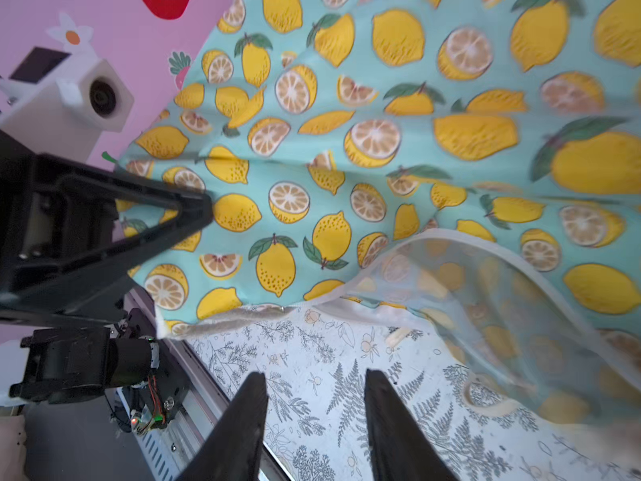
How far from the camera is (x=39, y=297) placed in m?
0.117

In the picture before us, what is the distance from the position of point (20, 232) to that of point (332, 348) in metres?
0.267

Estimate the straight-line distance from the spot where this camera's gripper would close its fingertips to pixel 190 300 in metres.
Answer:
0.079

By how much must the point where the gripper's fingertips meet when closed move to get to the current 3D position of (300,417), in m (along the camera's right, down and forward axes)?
(-0.020, 0.133, 0.204)

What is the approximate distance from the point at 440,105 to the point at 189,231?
5.64 inches

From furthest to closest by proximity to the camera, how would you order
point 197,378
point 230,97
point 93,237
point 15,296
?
point 197,378
point 230,97
point 93,237
point 15,296

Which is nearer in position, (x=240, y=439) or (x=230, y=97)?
(x=240, y=439)

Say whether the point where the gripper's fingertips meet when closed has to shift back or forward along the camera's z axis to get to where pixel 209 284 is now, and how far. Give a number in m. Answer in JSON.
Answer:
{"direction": "forward", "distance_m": 0.042}

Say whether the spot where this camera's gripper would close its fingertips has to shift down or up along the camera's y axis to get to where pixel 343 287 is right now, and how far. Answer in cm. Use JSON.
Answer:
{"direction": "up", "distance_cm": 2.7}

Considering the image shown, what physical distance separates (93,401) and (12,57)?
53.3 cm

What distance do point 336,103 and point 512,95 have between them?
89 mm

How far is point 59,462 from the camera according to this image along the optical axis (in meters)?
0.439

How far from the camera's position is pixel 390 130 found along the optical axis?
0.132m

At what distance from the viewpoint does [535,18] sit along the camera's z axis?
0.457ft

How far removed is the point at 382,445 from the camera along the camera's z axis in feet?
0.246

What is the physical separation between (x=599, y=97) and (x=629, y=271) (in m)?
0.076

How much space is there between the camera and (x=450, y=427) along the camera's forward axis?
0.788 ft

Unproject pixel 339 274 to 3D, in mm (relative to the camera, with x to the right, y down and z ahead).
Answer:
(9, 16, 141)

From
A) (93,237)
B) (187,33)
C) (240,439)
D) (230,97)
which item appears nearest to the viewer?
(240,439)

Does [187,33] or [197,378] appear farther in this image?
[187,33]

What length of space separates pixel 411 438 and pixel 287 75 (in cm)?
16.6

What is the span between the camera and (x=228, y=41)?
18.7 centimetres

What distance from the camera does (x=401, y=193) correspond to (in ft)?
0.488

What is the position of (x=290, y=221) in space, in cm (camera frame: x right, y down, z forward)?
(-1.6, -0.9, 14.2)

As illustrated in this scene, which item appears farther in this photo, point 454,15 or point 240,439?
point 454,15

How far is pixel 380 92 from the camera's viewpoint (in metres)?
0.149

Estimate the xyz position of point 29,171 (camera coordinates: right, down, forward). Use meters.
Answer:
(-0.137, -0.030, 0.122)
